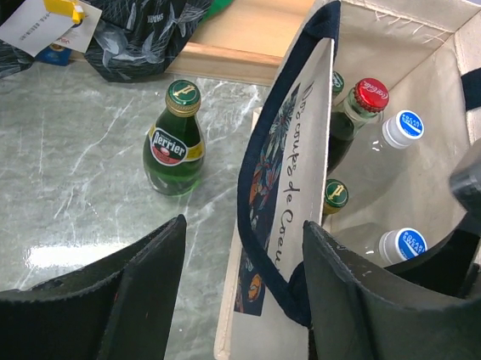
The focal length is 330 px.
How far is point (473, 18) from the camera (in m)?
0.30
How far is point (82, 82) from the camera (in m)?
0.44
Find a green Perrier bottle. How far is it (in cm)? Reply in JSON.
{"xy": [174, 149], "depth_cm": 31.5}
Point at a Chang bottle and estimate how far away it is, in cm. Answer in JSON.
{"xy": [366, 99], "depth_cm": 24.1}
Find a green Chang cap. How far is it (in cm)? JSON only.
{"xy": [183, 98], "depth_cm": 26.4}
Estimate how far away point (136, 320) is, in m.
0.09
